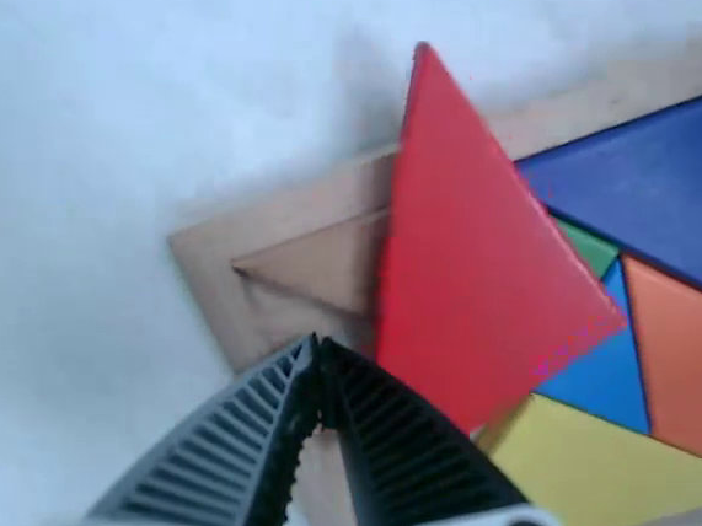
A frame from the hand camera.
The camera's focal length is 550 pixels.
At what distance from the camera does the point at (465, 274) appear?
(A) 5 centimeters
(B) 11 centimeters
(B)
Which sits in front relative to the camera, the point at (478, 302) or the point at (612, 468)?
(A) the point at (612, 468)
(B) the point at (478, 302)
(B)
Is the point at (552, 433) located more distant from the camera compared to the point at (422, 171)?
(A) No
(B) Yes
(B)
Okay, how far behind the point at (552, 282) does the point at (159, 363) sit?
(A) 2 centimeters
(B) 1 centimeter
(A)
